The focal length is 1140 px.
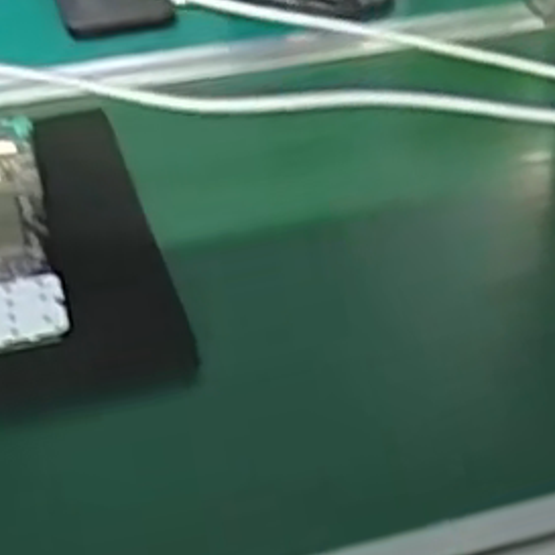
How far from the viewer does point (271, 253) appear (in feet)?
2.38

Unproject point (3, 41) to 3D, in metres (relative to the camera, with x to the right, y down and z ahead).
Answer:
(-0.214, -0.184, 0.904)

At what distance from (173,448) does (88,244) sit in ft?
0.39

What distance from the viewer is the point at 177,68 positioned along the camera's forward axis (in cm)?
82.5

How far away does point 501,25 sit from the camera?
83.7 centimetres

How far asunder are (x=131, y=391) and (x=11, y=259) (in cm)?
9.3

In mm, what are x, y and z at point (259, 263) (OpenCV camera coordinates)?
(-11, -9, 721)

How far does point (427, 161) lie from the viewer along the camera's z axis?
743 mm

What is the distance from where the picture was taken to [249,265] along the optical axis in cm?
72.1

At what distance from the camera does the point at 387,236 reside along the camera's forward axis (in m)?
0.72

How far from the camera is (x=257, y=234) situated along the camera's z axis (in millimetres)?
734

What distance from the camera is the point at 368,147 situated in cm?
76.3

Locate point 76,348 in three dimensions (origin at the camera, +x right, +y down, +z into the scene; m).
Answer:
(-0.099, 0.035, 0.564)

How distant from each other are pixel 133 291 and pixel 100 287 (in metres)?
0.02

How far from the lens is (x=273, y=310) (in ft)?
2.30

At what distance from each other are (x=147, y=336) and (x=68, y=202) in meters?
0.10
